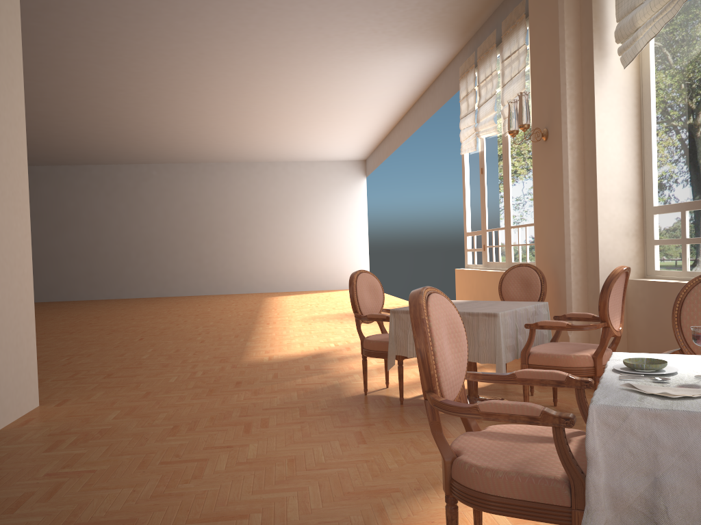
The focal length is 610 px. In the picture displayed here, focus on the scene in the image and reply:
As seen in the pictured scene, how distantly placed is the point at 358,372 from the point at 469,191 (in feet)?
13.1

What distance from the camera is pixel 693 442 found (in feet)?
4.30

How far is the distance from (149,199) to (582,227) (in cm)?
1575

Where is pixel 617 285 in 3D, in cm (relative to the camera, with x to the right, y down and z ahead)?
(154, 9, 350)

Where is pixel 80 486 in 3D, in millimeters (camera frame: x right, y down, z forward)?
(-1272, 1022, 2860)

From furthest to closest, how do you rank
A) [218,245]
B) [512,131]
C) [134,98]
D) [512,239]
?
1. [218,245]
2. [134,98]
3. [512,239]
4. [512,131]

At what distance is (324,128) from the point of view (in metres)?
14.0

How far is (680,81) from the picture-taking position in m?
3.98

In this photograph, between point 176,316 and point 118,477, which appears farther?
point 176,316

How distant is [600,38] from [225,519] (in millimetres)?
4009

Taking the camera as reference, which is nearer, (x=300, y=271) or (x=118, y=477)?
(x=118, y=477)

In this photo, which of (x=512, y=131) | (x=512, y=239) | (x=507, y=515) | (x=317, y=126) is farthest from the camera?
(x=317, y=126)

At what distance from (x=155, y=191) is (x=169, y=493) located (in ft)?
54.3

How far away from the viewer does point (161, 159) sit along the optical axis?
57.3 ft

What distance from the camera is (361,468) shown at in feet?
9.72

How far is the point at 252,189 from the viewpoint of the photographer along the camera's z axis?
18495 mm

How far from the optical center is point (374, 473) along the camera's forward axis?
2.89 meters

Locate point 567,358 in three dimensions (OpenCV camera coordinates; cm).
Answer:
(124, 51, 346)

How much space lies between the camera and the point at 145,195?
18130 millimetres

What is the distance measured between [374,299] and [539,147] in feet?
6.09

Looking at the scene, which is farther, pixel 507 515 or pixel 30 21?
pixel 30 21

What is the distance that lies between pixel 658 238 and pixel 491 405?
10.5 ft

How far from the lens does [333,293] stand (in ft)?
55.7
